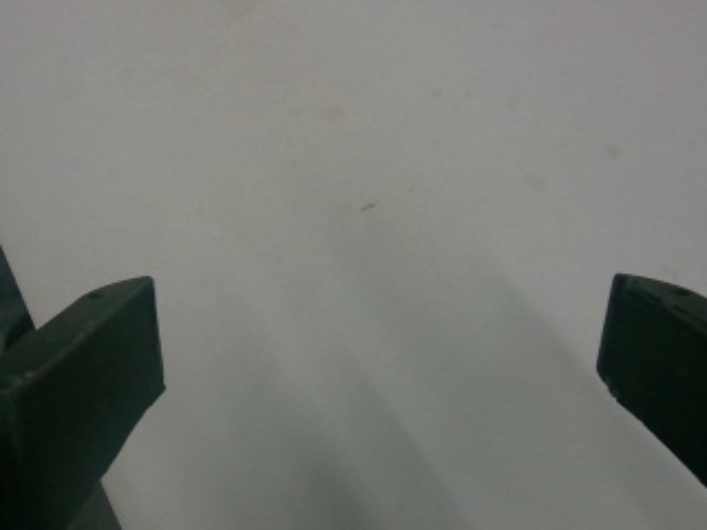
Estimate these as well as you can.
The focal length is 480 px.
Q: How far into the scene is the bare white tabletop at pixel (389, 199), counting from the camera in millimetres? Roughly is fine.
A: The depth of the bare white tabletop at pixel (389, 199) is 213 mm.
Q: Estimate the distance between the camera and the spot at pixel (124, 221). (in millimetres) Roughly is fine.
A: The distance from the camera to the spot at pixel (124, 221) comes out to 197 mm.
Q: In this picture, how far from the camera is the spot at pixel (208, 149) in millimetres? Roughly is fine.
A: The distance between the lens and the spot at pixel (208, 149) is 216 mm.
Q: Which one is more distant from the lens: the spot at pixel (416, 142) or the spot at pixel (133, 467)?
A: Between the spot at pixel (416, 142) and the spot at pixel (133, 467), the more distant from the lens is the spot at pixel (416, 142).
Q: How far do you reckon the bare white tabletop at pixel (389, 199) is from the spot at pixel (208, 149) in millimetres? Roughly is fine.
A: As the crow flies, the bare white tabletop at pixel (389, 199) to the spot at pixel (208, 149) is 85 mm.
